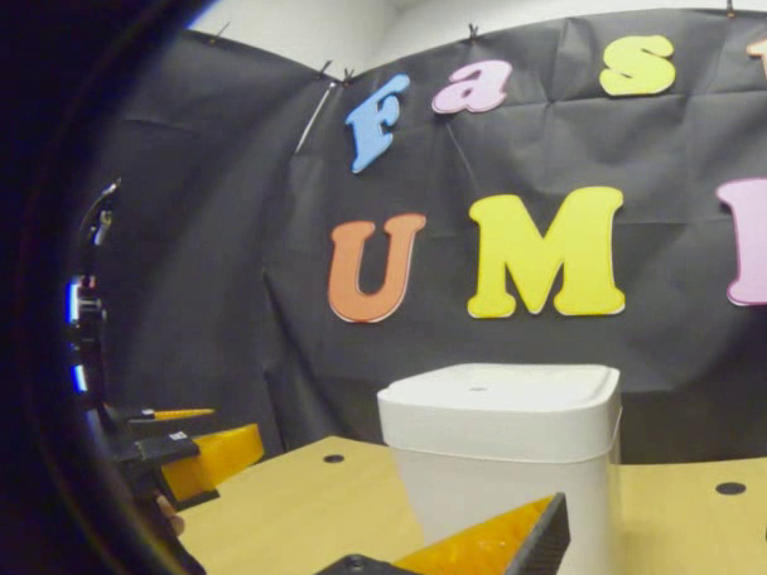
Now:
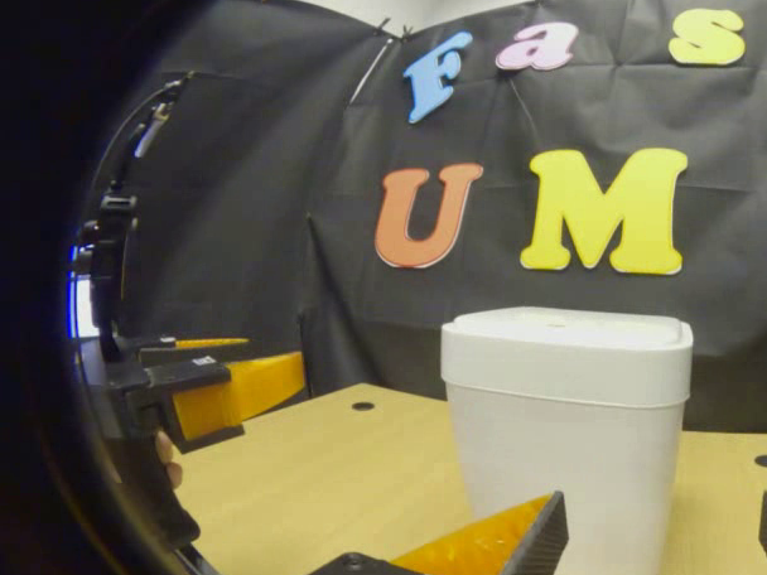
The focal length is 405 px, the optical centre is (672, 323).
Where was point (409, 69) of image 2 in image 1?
[350, 116]
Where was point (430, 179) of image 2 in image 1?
[376, 231]
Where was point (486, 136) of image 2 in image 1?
[427, 184]
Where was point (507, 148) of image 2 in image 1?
[448, 195]
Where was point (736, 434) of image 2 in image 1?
[695, 464]
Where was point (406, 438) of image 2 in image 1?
[377, 488]
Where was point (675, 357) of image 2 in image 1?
[595, 412]
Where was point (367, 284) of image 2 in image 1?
[325, 339]
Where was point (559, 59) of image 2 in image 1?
[493, 100]
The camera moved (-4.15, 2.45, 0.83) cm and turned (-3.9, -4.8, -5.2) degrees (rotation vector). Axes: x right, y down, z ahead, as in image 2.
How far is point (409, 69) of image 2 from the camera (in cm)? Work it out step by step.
Match in image 1: (350, 116)
Lens distortion: too large to triangulate
Depth ~ 84.0 cm
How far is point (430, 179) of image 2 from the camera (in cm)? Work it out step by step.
Match in image 1: (376, 231)
Lens distortion: too large to triangulate
Depth ~ 84.7 cm
